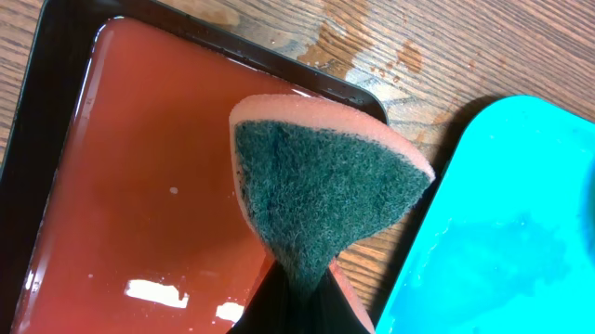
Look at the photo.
From the lens, point (356, 273) is about 0.240 metres away.
The camera is separated from point (482, 24) by 0.218 metres.
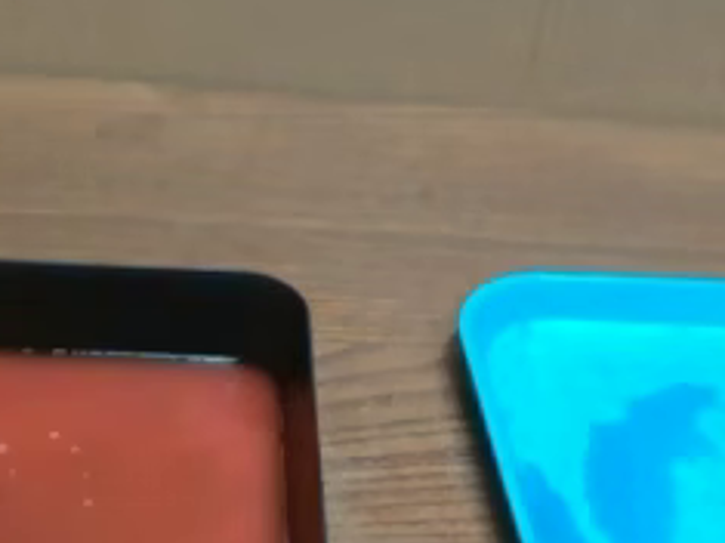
From the lens, point (211, 1) is about 0.587 metres away.
The camera is separated from point (384, 470) by 0.350 metres.
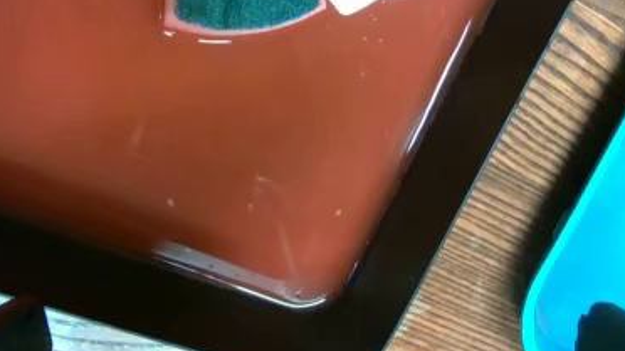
From the lens, point (259, 187) is about 0.208 metres away.
The camera is separated from point (306, 93) by 0.200 metres.
